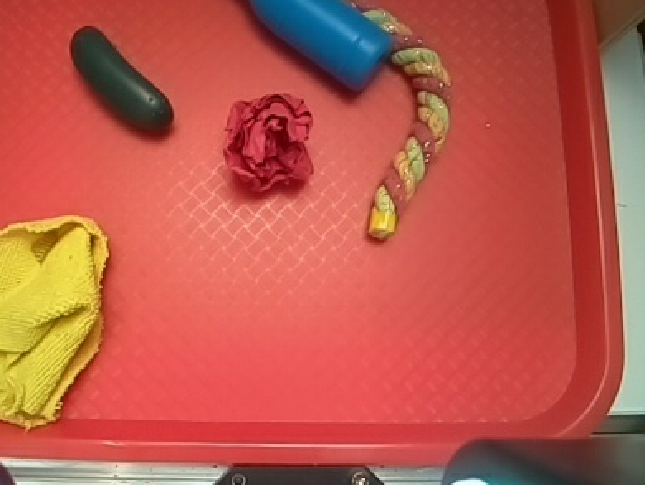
Prompt: At what distance from the camera does point (76,22) appear?
Response: 308 millimeters

Prompt: Tell me the distance between the camera and point (616,62).
Response: 356 millimeters

Prompt: Estimate the distance from the camera to point (151,207).
Response: 294 millimeters

Prompt: If you stretched a string from point (76,22) straight to point (616,62), how long would it be?
Response: 321 millimeters

Prompt: i need the depth for point (265,441)
Response: 270 millimeters

Prompt: Need the camera-distance difference: point (450,265) minus point (28,244).
Response: 58 millimeters

Prompt: What depth would a depth sensor at the camera report for point (295,209)?
Response: 306 millimeters

Prompt: Measure the straight-line distance from point (295,209) to point (28,244).
Response: 142 millimeters

